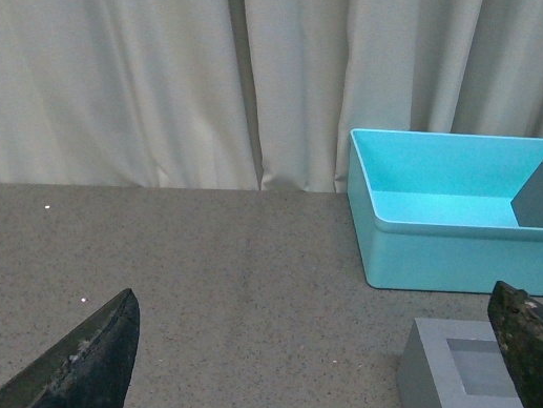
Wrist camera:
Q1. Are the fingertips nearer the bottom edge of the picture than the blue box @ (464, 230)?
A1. yes

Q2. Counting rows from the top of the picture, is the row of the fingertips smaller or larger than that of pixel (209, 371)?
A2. smaller

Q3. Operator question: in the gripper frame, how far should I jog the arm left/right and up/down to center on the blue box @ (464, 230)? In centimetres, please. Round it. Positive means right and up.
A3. (19, -15)

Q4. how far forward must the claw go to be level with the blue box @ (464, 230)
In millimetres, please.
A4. 279

